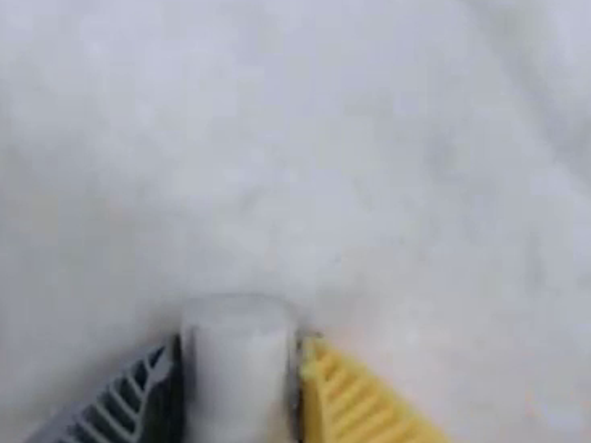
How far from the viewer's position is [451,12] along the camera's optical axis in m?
0.13

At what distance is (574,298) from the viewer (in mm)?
144

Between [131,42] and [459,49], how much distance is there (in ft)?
0.19

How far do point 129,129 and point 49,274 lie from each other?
1.25 inches

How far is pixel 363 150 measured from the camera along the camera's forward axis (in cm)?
13.4

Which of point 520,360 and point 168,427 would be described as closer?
point 168,427

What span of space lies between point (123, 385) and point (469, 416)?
0.242 feet

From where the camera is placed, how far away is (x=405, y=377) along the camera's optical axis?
14.6 cm

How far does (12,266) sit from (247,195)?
46 millimetres

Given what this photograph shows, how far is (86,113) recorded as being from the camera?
12.8 cm

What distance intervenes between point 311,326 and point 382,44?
0.05 meters

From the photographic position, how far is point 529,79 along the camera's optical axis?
5.18 inches

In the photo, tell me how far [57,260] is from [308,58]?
5.9cm

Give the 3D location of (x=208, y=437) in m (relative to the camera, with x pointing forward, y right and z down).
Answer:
(0.125, -0.015, 0.038)

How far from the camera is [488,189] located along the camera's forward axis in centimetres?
13.7

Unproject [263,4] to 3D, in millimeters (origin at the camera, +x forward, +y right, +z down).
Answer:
(125, -6, -37)

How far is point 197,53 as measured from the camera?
0.13 metres

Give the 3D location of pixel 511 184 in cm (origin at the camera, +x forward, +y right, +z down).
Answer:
(13.7, 4.0, -0.7)

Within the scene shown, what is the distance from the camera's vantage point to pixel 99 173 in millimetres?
131
